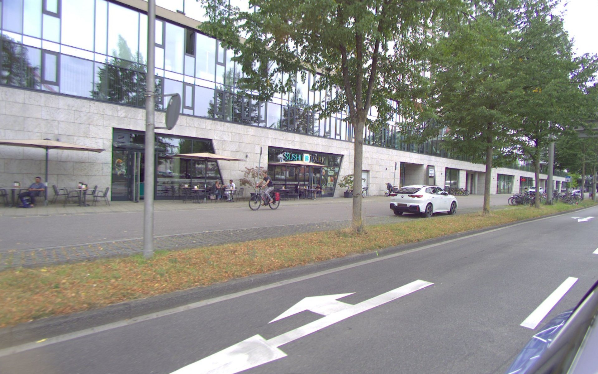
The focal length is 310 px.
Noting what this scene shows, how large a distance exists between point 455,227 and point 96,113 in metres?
16.8

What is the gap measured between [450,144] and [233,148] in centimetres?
1295

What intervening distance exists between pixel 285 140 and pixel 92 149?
12.5 m

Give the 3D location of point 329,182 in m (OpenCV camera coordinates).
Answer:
(3.07, -0.09, 27.66)

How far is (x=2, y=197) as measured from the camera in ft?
43.8

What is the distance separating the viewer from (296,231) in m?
8.79

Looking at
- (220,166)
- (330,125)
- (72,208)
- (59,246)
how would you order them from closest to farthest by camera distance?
(59,246), (72,208), (220,166), (330,125)

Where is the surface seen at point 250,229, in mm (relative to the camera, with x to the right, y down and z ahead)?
(-1394, 1384, 9608)

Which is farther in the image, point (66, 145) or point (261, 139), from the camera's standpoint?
point (261, 139)

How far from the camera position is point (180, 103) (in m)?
4.98

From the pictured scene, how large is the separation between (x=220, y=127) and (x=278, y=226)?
37.1 ft

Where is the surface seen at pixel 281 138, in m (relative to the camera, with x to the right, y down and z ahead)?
(-1.01, -3.20, 23.03)

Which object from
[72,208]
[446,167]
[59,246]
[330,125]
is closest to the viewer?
[59,246]

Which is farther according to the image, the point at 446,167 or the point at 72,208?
the point at 446,167

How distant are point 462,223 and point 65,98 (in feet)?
58.8

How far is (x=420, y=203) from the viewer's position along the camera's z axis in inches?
574

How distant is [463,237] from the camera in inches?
364

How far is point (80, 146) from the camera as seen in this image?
13.4 metres

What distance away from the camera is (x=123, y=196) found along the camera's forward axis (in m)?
16.5

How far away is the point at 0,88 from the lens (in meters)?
13.2

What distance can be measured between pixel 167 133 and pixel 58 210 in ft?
23.2

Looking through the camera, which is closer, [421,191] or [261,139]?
[421,191]

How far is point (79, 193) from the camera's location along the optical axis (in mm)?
15020
